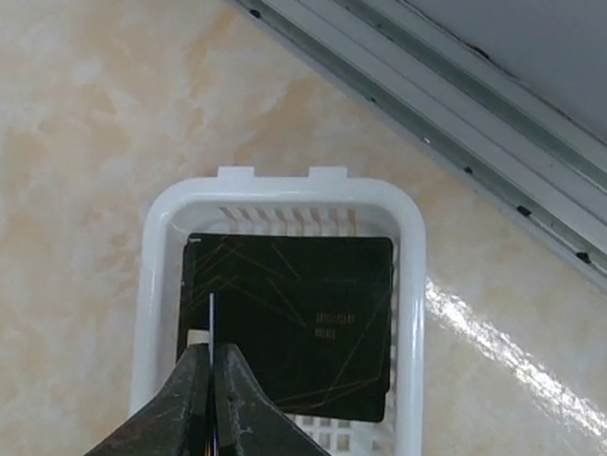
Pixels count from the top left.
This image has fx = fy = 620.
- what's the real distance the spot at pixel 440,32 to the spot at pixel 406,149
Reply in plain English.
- Estimated: 0.083 meters.
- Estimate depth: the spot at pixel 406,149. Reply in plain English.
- Roughly 0.274 meters.
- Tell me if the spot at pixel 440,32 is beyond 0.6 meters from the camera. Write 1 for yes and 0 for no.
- 0
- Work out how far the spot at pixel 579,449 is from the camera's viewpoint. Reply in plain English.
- Close to 0.248 meters.
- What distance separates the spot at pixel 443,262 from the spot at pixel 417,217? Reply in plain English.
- Close to 0.039 meters.
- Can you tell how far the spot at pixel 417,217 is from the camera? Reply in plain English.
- 0.234 meters from the camera.
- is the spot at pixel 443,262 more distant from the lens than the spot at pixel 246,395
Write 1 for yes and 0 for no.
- 1
